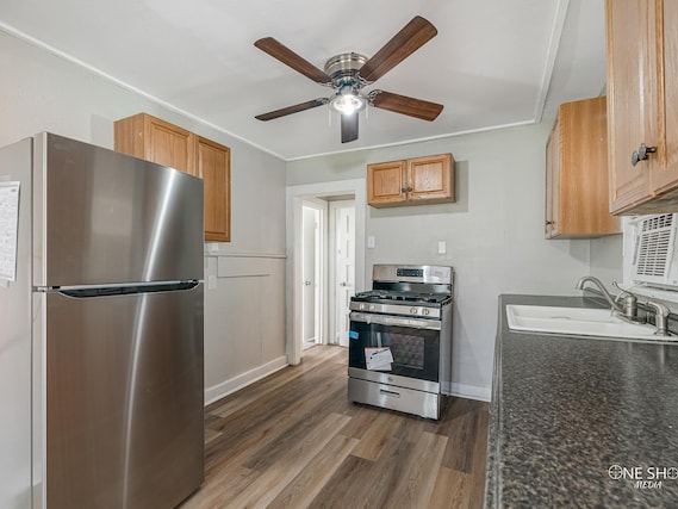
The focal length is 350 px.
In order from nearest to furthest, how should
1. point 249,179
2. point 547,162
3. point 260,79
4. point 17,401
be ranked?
point 17,401 < point 260,79 < point 547,162 < point 249,179

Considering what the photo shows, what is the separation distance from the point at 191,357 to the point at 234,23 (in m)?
1.64

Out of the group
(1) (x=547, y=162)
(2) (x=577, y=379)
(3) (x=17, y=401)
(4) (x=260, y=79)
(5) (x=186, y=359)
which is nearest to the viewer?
(2) (x=577, y=379)

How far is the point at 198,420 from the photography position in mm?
1752

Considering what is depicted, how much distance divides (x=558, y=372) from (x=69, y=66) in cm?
271

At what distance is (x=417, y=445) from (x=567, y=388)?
1.82m

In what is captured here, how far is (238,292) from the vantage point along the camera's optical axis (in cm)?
326

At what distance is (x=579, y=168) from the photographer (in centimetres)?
211

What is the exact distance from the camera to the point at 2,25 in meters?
1.63

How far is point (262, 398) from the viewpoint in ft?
9.89

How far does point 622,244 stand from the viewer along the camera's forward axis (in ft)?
6.75

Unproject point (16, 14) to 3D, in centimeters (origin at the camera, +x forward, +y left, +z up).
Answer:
(157, 153, 113)

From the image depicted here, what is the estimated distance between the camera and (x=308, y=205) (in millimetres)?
4595

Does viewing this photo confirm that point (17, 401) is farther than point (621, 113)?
Yes

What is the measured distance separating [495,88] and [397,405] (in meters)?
2.41

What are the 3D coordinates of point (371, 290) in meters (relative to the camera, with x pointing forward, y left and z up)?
(3.49, -0.31, -0.36)

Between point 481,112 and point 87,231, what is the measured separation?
273cm

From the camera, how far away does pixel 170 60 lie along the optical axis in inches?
77.4

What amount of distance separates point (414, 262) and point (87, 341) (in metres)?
2.70

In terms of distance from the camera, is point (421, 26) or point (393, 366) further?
point (393, 366)

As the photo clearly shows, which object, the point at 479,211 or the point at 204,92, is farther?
the point at 479,211

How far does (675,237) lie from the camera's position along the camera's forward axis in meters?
1.39

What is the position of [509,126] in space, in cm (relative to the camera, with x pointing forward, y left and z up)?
(302, -143, 108)
